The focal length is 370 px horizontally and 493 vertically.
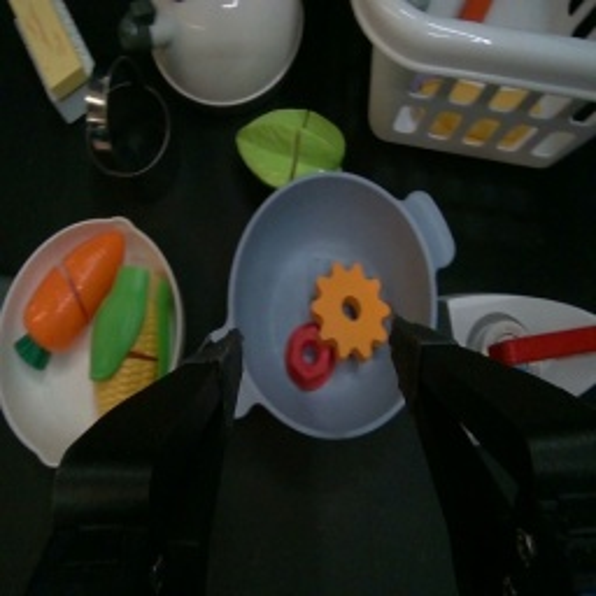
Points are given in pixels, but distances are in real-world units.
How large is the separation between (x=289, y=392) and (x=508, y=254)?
0.17 metres

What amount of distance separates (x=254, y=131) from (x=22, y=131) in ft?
0.68

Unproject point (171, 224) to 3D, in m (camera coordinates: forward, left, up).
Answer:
(0.276, 0.096, 0.046)

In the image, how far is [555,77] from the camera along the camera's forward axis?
0.596 feet

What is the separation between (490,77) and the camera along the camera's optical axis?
186 millimetres

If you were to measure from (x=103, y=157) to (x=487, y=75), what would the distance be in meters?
0.24

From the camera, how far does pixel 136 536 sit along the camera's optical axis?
0.230 ft

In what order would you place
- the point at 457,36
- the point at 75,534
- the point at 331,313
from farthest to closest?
the point at 331,313 > the point at 457,36 > the point at 75,534

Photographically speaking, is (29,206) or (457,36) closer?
(457,36)

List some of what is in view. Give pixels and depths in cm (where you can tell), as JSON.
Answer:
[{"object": "green lime slice", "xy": [292, 145], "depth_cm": 23.4}, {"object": "small white plate", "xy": [43, 385], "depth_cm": 24.4}, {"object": "white dish", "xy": [222, 36], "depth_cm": 23.6}, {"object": "grey-blue bowl", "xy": [385, 233], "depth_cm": 21.9}, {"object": "black ring", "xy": [131, 129]}, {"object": "carrot", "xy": [75, 285], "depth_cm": 23.9}]

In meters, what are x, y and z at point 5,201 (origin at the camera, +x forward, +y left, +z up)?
(0.284, 0.228, 0.062)

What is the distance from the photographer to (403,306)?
0.22 m

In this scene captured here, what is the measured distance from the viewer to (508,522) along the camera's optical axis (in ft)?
0.26

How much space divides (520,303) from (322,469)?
0.520 feet

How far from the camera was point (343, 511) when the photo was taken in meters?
0.23

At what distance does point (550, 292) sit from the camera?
0.26 m

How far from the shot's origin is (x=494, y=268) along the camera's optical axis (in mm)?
262

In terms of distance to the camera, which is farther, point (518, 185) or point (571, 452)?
point (518, 185)
